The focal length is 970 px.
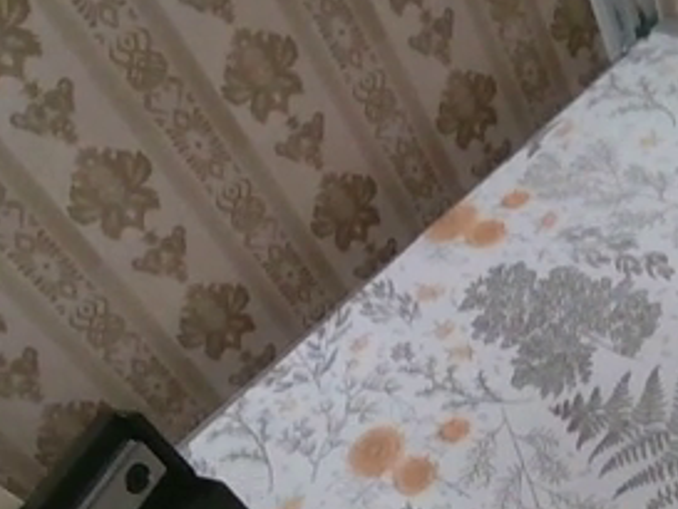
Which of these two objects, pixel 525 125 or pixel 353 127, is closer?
pixel 353 127

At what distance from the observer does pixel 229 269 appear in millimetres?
793

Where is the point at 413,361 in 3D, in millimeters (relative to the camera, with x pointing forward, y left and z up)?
(679, -53, -75)

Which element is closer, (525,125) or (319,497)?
(319,497)

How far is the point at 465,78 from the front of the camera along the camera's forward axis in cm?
84.8

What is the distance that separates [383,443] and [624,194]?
25.5 centimetres

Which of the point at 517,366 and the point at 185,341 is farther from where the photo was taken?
the point at 185,341

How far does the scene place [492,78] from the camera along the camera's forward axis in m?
0.863

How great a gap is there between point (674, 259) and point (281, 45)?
0.331 meters

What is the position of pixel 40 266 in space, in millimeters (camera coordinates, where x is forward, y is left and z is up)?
(717, 211, -11)

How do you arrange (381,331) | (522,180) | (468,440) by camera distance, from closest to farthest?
(468,440) → (381,331) → (522,180)

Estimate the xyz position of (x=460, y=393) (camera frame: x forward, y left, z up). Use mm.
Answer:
(634, -81, -92)

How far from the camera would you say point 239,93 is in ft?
2.464

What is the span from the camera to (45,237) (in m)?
0.712

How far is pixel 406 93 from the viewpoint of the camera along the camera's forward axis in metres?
0.825

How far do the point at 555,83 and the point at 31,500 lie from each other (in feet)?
2.585

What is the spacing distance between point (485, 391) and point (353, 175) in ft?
0.866

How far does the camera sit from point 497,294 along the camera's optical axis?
0.688 m

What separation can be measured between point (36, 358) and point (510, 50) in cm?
47.0

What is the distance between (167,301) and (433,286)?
8.23 inches

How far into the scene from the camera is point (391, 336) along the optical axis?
27.92 inches

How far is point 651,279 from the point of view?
0.627 metres

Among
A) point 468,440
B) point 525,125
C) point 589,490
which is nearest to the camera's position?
point 589,490
